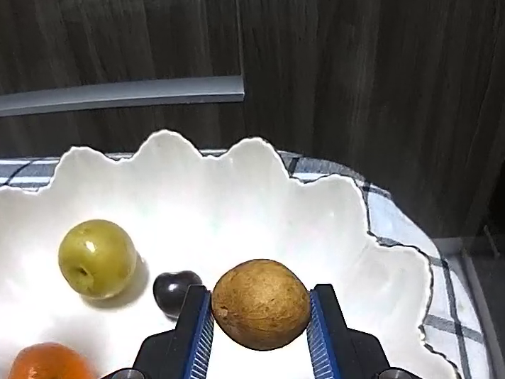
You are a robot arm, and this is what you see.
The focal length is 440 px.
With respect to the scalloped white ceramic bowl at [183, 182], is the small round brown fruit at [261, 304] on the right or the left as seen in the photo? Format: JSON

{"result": "right"}

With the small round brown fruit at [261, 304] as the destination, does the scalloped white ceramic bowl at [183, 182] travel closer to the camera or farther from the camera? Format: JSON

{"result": "closer"}

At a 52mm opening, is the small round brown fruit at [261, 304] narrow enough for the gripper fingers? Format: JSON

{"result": true}

